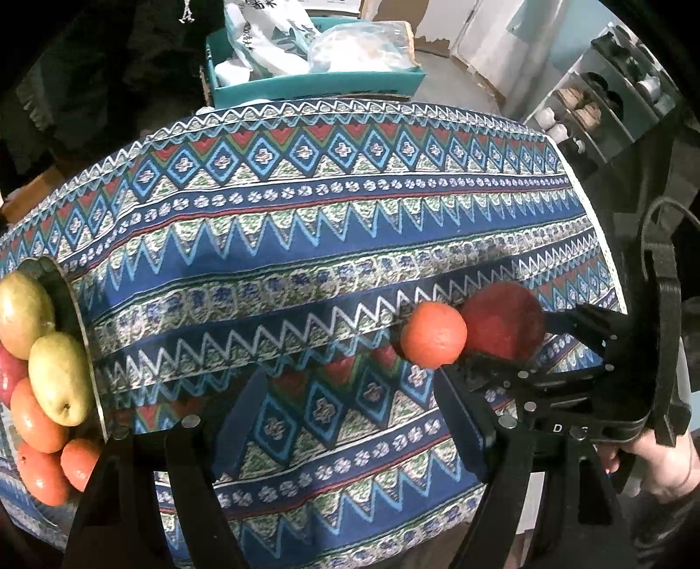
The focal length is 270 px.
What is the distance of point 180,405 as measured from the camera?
0.130 m

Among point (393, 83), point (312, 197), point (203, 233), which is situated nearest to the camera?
point (203, 233)

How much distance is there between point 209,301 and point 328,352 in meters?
0.086

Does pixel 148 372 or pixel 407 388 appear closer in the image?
pixel 148 372

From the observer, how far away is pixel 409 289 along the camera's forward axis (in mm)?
210

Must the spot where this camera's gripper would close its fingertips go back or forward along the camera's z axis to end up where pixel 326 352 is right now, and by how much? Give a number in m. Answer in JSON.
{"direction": "forward", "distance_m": 0.047}

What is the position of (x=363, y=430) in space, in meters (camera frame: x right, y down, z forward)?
(0.010, 0.092, 0.166)

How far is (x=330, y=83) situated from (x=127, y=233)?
0.335 meters

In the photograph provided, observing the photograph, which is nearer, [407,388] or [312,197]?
[407,388]

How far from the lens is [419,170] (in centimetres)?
24.6

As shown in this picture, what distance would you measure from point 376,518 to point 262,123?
335 mm

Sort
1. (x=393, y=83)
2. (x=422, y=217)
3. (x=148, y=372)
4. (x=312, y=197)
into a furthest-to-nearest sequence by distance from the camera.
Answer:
(x=393, y=83) > (x=422, y=217) > (x=312, y=197) > (x=148, y=372)

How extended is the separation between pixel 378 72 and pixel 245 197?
320 mm

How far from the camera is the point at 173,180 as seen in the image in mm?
168

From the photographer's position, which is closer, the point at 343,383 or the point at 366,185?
the point at 343,383

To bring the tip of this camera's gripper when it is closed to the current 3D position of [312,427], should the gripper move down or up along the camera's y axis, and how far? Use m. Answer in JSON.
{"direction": "down", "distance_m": 0.050}

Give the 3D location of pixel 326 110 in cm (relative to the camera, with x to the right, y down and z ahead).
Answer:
(-2.2, -18.0, 21.6)

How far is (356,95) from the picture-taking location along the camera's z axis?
0.338 meters

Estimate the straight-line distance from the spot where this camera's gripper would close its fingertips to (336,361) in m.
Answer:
0.049

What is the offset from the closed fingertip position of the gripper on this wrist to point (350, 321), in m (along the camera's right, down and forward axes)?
(0.002, -0.016, 0.059)

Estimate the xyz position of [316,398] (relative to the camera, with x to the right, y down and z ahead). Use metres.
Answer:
(-0.020, 0.067, 0.164)

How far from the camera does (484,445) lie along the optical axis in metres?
0.063

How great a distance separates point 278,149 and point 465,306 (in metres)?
0.203

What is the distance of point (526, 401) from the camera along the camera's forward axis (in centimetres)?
11.4

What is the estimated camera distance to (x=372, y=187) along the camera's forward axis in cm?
22.7

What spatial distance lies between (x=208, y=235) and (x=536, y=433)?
0.209 m

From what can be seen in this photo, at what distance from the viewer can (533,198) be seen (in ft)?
0.937
